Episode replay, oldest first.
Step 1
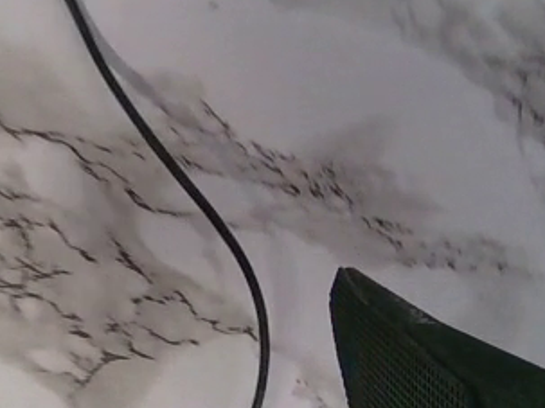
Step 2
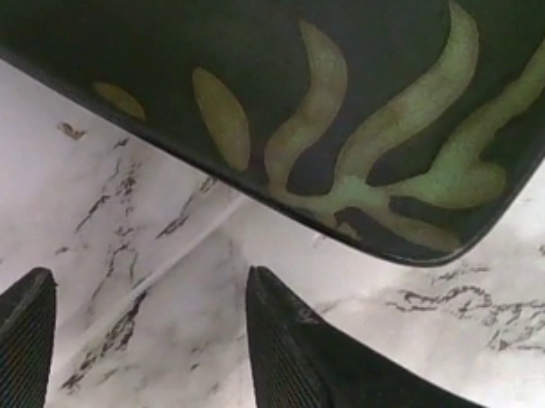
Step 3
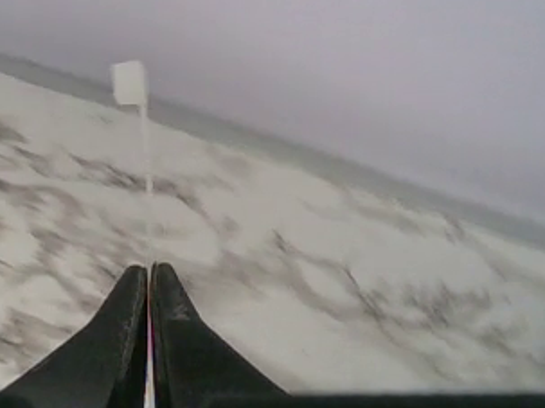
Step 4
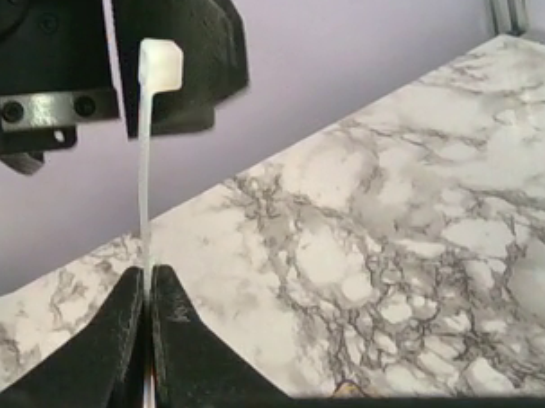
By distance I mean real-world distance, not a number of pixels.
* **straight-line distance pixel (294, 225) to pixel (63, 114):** 491 millimetres
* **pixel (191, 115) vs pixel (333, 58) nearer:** Pixel (191, 115)
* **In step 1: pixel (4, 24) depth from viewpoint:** 166 millimetres
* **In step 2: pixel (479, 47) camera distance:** 143 millimetres
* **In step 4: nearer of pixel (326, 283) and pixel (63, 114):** Pixel (63, 114)
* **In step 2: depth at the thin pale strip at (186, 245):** 154 millimetres
